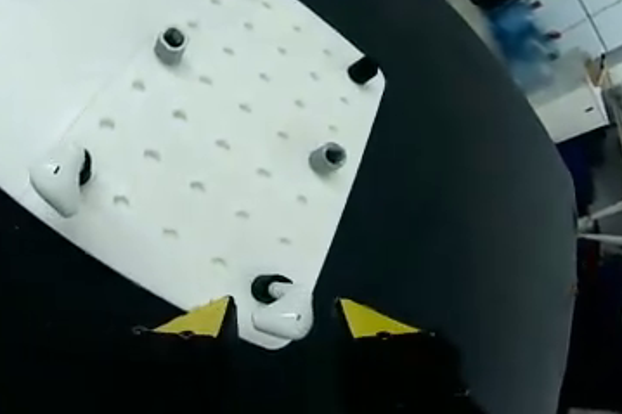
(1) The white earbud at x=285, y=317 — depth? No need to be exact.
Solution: 10 cm
